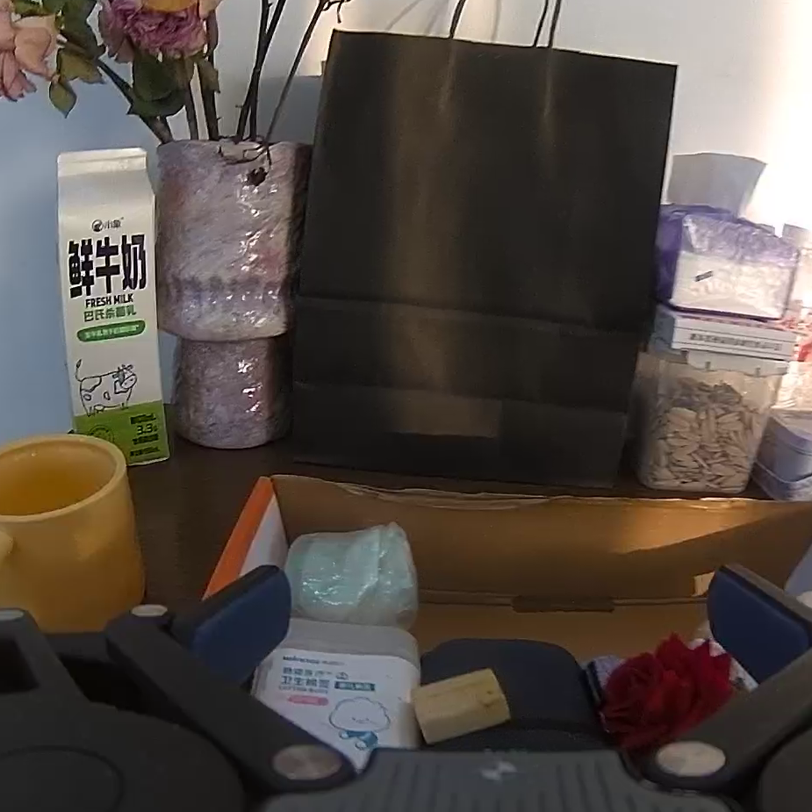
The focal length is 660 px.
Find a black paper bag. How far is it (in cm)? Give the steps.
Position in the image: (479, 263)
Edge pixels: (302, 243), (654, 277)
Size in pixels = sqrt((654 - 302)^2 + (277 - 243)^2) = 354 px
Physical size ≈ 25.3 cm
Depth = focal length * physical size / size in pixels = 660 * 25.3 / 354 = 47.2 cm
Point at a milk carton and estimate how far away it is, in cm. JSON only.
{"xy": [111, 307], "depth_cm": 39.1}
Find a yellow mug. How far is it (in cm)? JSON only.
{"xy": [49, 527], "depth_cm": 23.7}
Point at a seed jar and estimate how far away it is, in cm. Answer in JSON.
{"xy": [703, 430], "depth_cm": 49.4}
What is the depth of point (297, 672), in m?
0.223
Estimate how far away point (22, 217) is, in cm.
51.2
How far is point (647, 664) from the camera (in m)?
0.227
